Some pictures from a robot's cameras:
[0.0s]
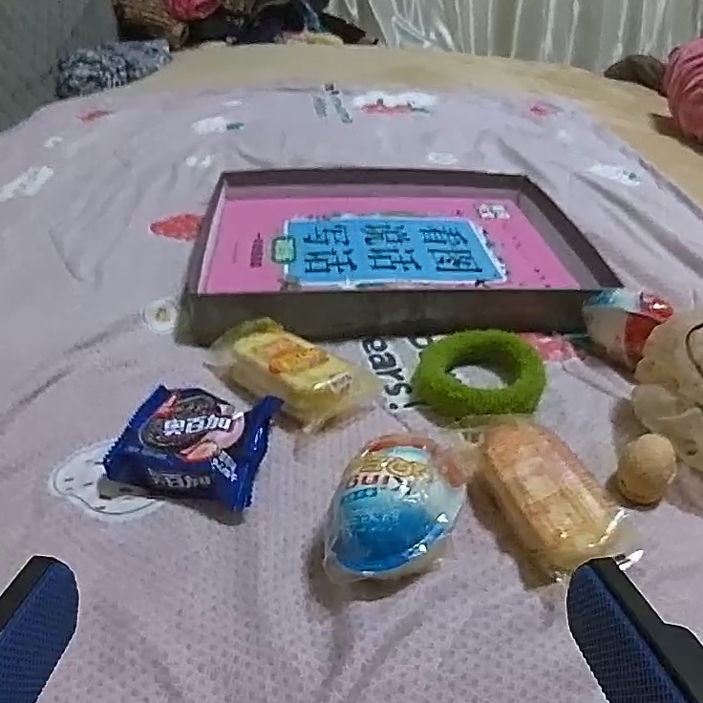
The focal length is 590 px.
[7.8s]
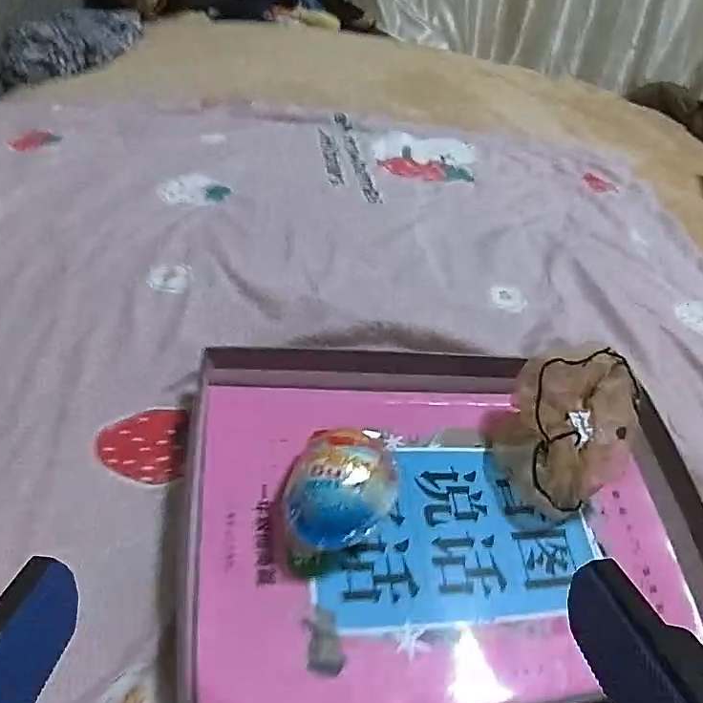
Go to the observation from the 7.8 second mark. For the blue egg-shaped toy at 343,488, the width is 6 cm.
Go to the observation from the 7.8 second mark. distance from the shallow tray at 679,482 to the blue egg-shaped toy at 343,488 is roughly 23 cm
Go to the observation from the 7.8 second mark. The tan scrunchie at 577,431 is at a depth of 33 cm.
